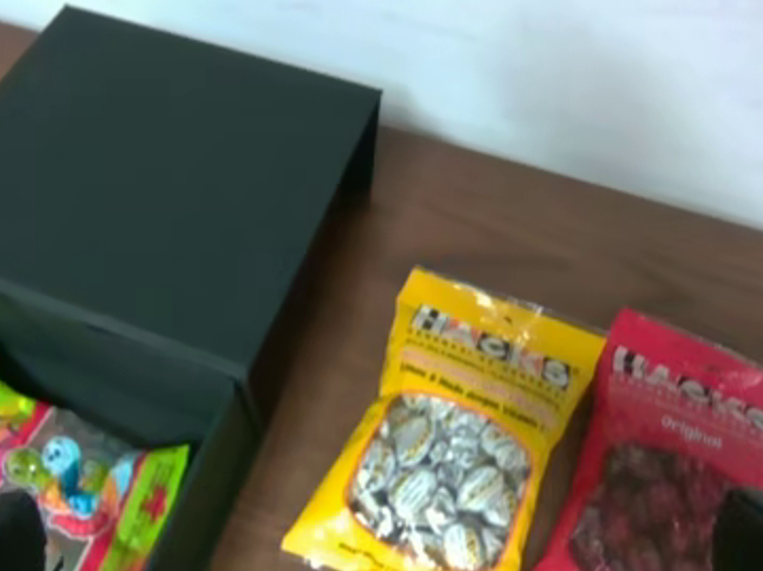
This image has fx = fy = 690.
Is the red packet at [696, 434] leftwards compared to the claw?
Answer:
No.
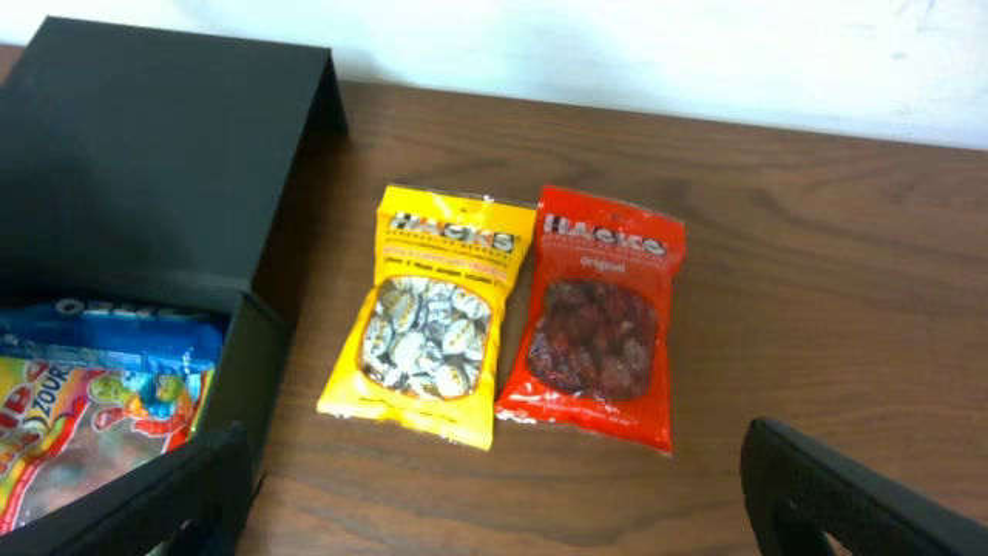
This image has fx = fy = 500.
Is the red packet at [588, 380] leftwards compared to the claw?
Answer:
No.
